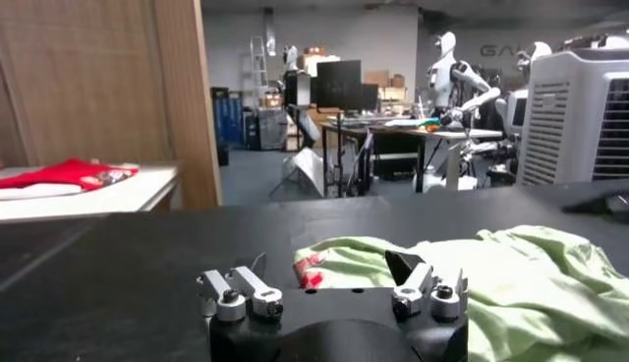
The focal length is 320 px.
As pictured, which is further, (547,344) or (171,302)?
(171,302)

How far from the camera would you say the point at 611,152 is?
1.157m

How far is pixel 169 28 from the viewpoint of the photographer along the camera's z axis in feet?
3.596

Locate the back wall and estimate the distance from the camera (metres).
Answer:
[497, 49], 7.265 metres

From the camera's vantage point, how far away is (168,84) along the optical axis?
1.247 meters

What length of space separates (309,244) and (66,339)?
277 millimetres

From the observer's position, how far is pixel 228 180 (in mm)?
4188

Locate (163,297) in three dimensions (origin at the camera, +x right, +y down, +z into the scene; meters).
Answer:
(-0.158, 0.121, 0.335)

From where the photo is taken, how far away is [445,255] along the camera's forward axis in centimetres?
31.7

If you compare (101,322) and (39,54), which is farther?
(39,54)

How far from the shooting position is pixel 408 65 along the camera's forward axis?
7309mm

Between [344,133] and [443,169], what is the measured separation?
1200 mm

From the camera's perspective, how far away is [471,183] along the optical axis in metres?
2.800

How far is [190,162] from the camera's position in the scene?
118.3 cm

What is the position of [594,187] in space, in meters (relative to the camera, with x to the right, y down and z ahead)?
(0.602, 0.012, 0.688)

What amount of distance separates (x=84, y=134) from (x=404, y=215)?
4.150 feet

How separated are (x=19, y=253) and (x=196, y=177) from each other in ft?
2.375

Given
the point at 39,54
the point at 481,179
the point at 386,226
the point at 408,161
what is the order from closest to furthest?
1. the point at 386,226
2. the point at 39,54
3. the point at 481,179
4. the point at 408,161
